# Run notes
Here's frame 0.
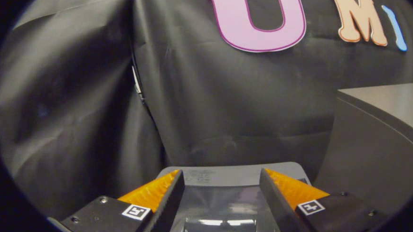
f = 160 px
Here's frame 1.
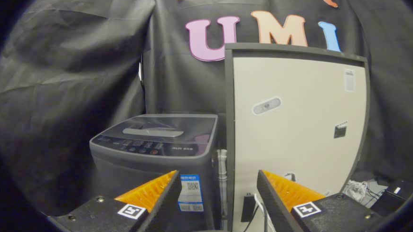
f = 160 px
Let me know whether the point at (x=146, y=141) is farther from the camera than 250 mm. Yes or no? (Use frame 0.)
yes
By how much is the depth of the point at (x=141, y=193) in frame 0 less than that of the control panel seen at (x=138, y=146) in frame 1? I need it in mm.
238
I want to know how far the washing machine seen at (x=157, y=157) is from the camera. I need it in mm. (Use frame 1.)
289
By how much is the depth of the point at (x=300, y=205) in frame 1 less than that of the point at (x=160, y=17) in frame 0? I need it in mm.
179
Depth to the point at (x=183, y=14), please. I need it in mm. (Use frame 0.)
247
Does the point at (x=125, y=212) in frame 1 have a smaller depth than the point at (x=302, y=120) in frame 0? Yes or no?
yes
